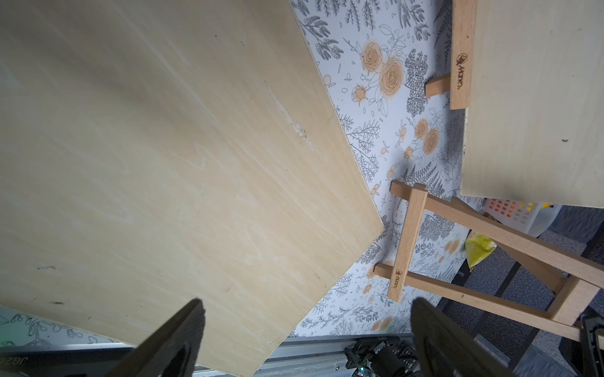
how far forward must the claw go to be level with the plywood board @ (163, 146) 4.0 inches
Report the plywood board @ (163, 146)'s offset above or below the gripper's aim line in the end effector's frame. 1.5 inches up
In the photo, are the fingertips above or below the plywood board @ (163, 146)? below
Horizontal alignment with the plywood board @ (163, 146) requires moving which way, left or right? left
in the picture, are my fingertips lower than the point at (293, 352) no
